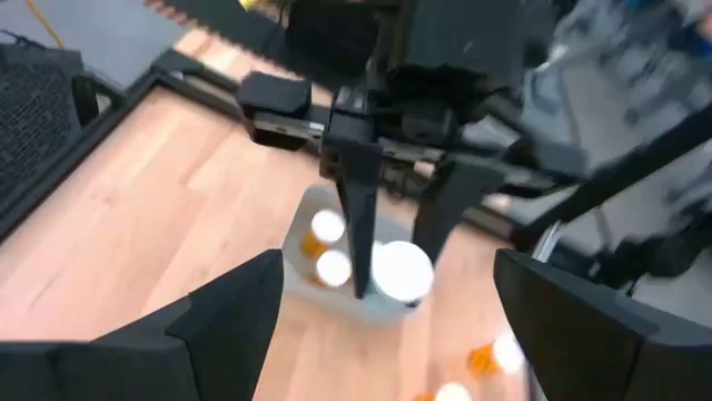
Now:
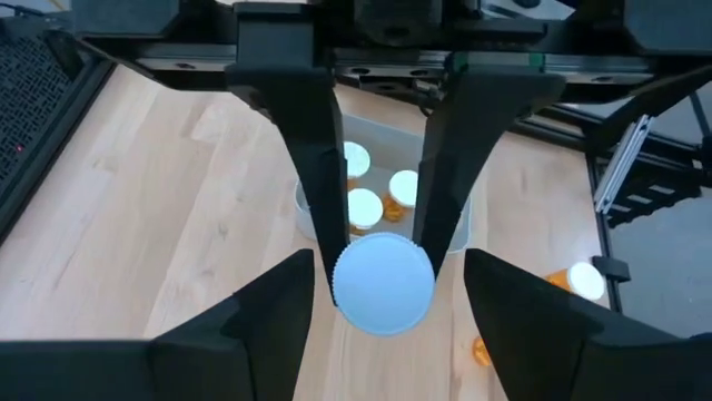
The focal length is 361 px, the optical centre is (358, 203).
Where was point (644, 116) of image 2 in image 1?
[558, 221]
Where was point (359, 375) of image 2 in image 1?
out of view
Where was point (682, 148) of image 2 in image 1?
[583, 255]
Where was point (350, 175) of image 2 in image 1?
[325, 239]
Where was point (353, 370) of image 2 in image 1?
out of view
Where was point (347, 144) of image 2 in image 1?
[327, 213]
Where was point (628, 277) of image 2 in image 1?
hidden
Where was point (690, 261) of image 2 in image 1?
hidden
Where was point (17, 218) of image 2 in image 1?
[9, 234]
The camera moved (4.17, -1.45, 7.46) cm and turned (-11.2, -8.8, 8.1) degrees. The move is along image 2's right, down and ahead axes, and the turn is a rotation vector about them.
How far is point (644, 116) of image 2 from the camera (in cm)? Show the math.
Match in image 1: (558, 221)
Lens distortion: small
With the camera's turn undone = (558, 221) rotated by (11.2, 8.8, -8.1) degrees = (638, 112)
Parallax in x = 638 − 644 = -6 px, too small to triangulate
Depth ≈ 51.4 cm
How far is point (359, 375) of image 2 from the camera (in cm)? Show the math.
Match in image 1: out of view, so can't triangulate
Depth ≈ 38.3 cm
